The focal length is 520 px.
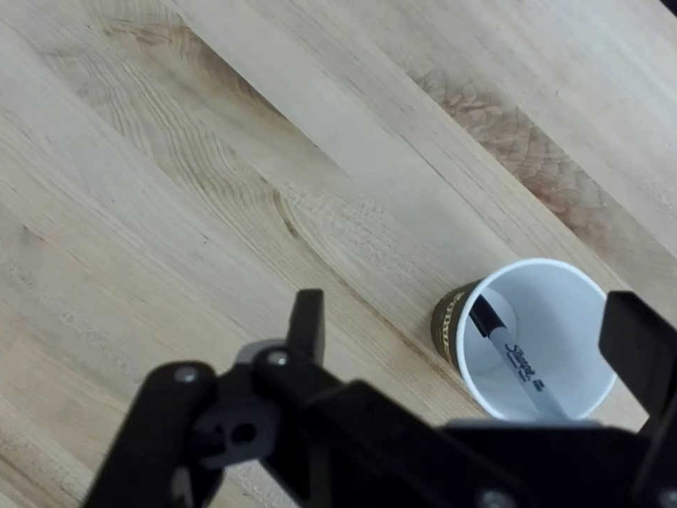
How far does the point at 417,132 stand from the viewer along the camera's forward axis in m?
0.376

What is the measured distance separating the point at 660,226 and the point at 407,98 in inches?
8.64

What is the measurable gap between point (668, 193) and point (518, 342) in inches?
6.88

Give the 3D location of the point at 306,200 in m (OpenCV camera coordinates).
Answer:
(-0.022, -0.038, 0.366)

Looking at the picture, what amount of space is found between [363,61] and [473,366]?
23.3 centimetres

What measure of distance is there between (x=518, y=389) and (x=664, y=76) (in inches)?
11.10

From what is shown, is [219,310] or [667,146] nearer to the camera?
[219,310]

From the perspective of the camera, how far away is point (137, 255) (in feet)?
1.158

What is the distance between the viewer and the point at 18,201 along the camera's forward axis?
1.146 feet

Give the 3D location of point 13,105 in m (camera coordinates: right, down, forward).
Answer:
(-0.213, -0.098, 0.353)

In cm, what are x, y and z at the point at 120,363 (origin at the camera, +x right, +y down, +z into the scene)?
(-14.2, 7.1, 34.7)

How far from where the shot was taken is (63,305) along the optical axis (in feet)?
1.138

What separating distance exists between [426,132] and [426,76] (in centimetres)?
4.3

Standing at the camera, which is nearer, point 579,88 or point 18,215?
point 18,215

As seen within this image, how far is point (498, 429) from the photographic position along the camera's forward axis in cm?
9.5

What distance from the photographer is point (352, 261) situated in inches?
14.39

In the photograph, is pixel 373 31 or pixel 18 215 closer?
pixel 18 215

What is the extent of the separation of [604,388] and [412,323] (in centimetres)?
13.6

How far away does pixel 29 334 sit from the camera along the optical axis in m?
0.344

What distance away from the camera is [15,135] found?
13.87 inches

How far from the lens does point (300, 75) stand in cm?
37.2
